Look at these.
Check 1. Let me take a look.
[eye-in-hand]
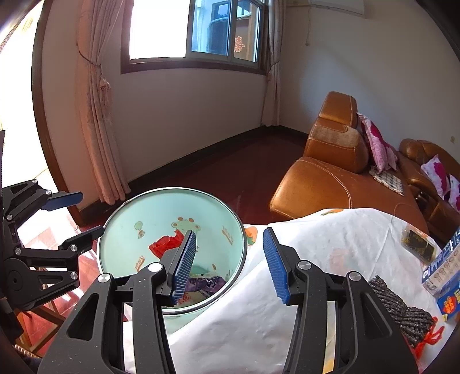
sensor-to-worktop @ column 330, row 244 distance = 0.21 metres
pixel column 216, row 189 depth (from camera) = 1.37 metres
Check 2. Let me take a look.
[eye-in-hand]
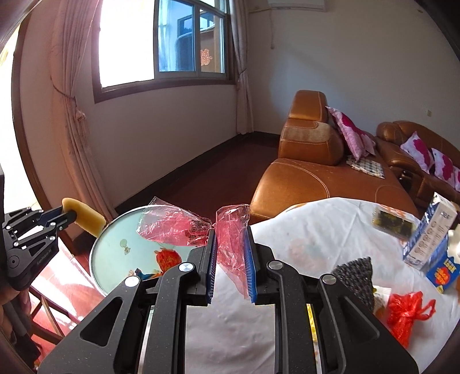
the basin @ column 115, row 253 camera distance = 0.30 metres
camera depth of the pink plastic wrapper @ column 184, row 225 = 0.15 metres
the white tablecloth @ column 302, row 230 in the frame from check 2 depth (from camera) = 0.26 metres
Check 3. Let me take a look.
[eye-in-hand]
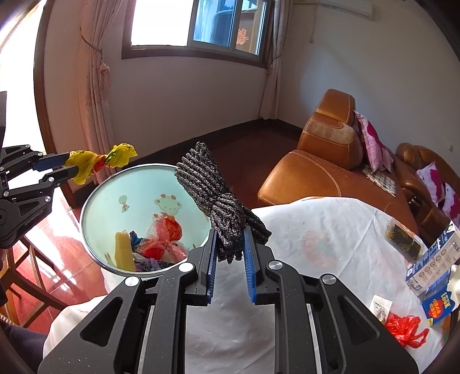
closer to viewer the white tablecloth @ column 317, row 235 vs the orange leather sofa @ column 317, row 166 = the white tablecloth
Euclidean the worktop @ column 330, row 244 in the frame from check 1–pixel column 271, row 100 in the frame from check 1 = 2.36 metres
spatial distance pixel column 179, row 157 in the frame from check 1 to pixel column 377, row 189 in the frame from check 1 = 1.50 metres
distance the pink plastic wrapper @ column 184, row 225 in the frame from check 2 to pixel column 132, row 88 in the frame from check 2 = 1.27 metres
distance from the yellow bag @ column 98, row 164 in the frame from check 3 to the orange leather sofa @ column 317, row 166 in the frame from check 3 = 0.93 metres
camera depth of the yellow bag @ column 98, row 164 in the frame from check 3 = 0.18 metres
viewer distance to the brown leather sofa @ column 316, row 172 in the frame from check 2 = 0.89 metres
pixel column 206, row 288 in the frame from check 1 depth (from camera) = 0.30 metres
